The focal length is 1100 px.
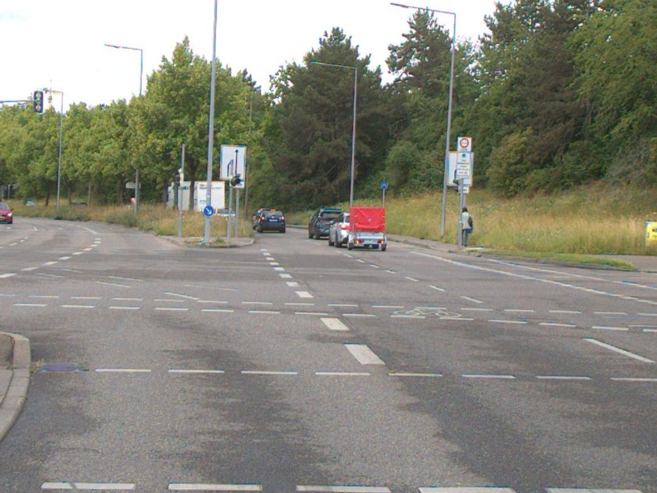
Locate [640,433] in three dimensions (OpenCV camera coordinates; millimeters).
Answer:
(2159, 1232, 7817)

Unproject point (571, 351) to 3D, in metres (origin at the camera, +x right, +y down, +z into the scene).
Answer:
(2.63, 1.08, 12.15)

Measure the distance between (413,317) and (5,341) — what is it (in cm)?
665

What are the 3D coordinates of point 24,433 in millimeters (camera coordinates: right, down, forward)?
(-2038, 1195, 7310)

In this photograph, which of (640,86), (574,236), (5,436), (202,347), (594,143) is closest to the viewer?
(5,436)

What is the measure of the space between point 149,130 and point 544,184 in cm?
2566

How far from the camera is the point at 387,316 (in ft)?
51.7

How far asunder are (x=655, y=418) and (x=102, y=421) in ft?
13.4

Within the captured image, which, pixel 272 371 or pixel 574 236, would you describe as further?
pixel 574 236

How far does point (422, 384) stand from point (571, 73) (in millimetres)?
65630

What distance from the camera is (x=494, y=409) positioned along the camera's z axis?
28.1ft

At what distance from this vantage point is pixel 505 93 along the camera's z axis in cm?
7804

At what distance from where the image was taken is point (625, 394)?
9.46m

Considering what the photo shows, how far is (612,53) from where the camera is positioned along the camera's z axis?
62.2 metres

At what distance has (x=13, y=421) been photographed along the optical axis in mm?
7493

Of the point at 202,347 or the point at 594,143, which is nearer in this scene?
the point at 202,347

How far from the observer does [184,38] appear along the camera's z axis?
62708mm

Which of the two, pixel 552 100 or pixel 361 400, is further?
pixel 552 100

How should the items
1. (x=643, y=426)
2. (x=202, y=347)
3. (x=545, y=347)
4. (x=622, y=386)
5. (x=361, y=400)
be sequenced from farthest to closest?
(x=545, y=347) > (x=202, y=347) > (x=622, y=386) > (x=361, y=400) > (x=643, y=426)

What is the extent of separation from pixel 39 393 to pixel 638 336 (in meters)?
8.04

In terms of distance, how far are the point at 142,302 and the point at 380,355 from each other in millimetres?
6676

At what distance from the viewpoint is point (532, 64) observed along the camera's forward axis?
239 feet

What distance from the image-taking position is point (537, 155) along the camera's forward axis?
71481 mm
